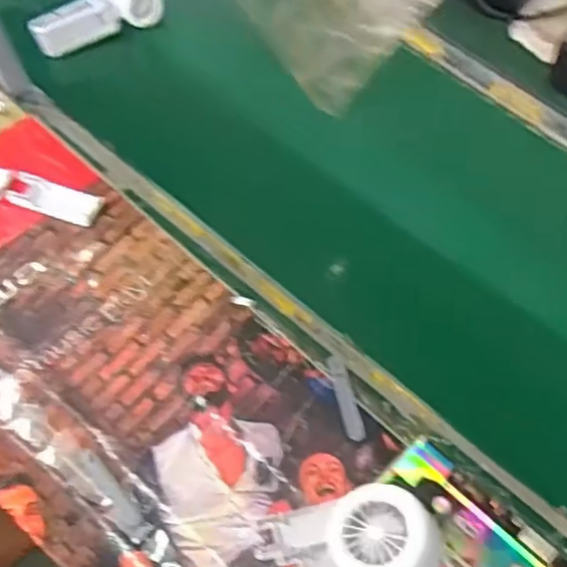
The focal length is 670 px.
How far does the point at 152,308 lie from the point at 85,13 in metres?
0.450

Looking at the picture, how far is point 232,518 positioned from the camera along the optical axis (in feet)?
2.003

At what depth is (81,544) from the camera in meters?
0.617

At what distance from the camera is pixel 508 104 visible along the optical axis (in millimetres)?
915

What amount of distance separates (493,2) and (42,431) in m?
0.798

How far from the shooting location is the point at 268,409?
2.225 feet

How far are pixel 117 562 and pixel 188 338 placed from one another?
0.797 ft

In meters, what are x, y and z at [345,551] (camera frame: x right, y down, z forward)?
(0.033, 0.145, 0.336)

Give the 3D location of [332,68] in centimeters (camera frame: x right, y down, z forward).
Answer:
(2.1, -8.0, 28.4)

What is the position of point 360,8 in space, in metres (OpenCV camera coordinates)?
(0.030, -0.094, 0.265)

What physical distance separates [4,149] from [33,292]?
0.206 m

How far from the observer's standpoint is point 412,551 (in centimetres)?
32.7

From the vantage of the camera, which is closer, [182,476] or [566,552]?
[566,552]

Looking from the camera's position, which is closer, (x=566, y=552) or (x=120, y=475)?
(x=566, y=552)

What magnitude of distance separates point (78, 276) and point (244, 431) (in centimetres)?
26.7

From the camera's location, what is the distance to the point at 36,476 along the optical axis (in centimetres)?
65.1

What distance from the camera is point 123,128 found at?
3.703 ft

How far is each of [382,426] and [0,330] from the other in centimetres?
42.2

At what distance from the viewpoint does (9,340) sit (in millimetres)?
743

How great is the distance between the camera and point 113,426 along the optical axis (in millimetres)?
679
